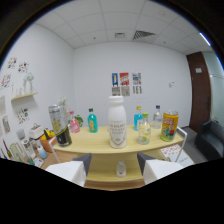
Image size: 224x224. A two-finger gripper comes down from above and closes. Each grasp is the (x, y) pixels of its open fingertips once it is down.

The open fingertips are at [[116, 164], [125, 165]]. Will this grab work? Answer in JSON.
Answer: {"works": true}

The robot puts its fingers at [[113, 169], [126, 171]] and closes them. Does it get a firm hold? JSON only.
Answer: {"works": false, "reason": "misses"}

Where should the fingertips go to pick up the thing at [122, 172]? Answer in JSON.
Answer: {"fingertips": [[114, 167], [128, 164]]}

